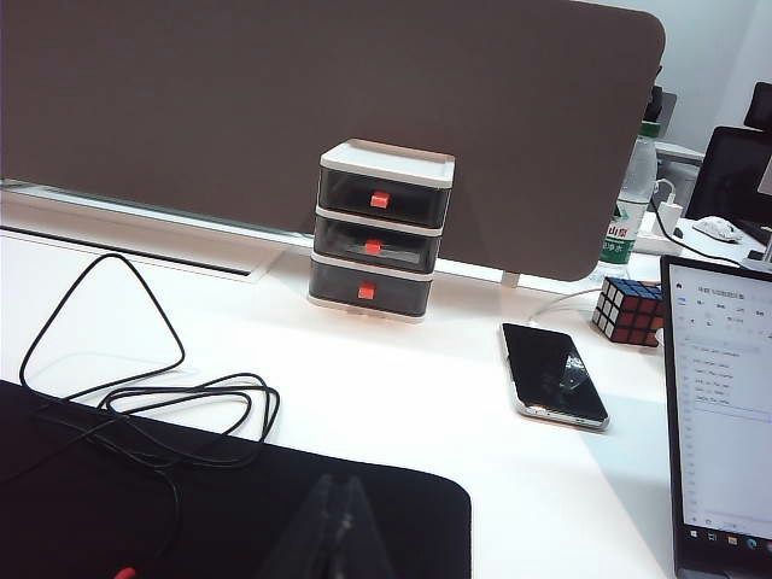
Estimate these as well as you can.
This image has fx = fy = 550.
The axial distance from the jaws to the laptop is 10.2 in.
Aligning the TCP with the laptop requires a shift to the right.
